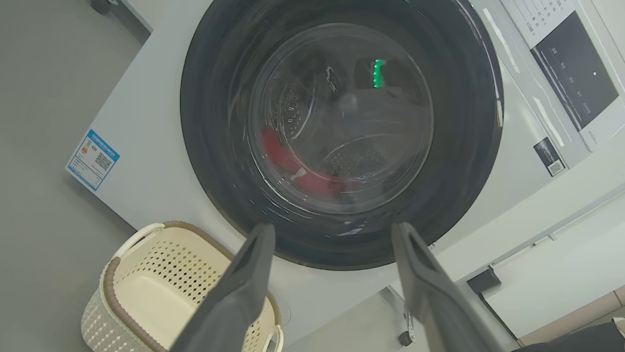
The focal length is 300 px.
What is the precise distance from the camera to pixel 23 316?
1.291ft

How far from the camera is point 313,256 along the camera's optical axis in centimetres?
48.1

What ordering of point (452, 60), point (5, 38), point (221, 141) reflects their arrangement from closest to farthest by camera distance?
point (452, 60) < point (221, 141) < point (5, 38)

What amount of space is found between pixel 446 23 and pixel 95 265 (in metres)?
0.640

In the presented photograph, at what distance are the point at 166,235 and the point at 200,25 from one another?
0.329 meters

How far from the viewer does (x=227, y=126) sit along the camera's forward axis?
1.541 feet

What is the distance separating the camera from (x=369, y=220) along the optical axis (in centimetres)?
48.1

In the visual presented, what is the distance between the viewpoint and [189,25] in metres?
0.416

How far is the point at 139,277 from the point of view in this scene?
52.8 cm

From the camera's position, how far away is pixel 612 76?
0.349m

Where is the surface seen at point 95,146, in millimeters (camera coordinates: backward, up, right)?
(-493, 47, -343)

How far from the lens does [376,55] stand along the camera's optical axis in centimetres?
42.0

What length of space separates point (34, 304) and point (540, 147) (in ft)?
2.366

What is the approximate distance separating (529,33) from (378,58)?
181 mm

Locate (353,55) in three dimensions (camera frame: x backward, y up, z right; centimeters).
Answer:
(-43.0, 16.7, 5.8)

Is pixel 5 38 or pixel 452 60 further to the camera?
pixel 5 38

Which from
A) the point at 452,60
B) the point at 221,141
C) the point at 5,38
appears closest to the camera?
the point at 452,60

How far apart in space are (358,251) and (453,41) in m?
0.318

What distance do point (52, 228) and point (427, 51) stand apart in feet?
2.079

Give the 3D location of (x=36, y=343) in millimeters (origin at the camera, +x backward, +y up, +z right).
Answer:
(-385, -222, -366)

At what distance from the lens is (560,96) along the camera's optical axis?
0.359 meters

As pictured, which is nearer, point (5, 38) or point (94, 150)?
point (94, 150)

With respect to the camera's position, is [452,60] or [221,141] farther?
[221,141]
